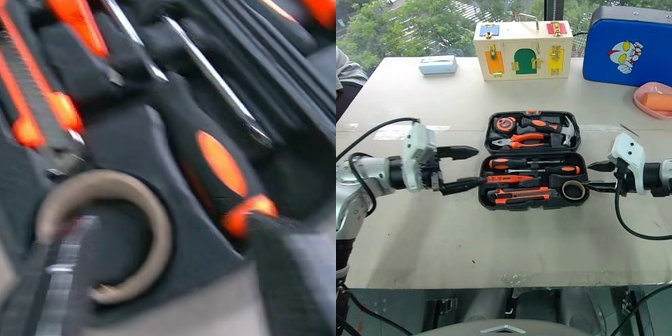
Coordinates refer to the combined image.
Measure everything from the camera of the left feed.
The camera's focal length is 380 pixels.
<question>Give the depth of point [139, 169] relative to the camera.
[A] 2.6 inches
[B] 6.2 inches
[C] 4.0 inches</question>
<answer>B</answer>
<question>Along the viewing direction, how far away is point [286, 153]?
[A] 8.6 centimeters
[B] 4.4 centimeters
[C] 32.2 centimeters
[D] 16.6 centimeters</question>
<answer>D</answer>
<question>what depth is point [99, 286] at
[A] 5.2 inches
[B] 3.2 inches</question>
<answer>A</answer>
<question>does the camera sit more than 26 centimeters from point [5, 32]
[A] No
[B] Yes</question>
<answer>A</answer>
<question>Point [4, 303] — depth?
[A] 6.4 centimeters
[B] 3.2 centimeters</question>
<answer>A</answer>
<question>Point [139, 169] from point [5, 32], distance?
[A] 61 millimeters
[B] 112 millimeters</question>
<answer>B</answer>
